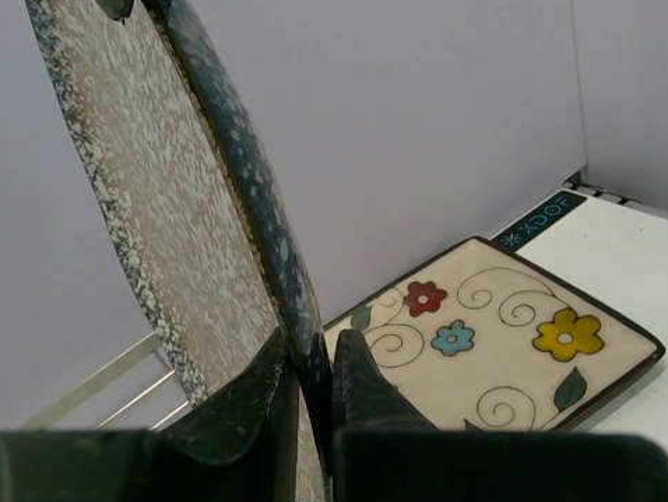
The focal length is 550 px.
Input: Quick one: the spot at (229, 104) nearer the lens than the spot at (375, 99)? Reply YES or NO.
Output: YES
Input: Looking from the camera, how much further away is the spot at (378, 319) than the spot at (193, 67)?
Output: about 377 mm
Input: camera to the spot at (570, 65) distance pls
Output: about 532 mm
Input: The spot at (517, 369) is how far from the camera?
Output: about 394 mm
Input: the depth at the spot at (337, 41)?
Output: about 413 mm
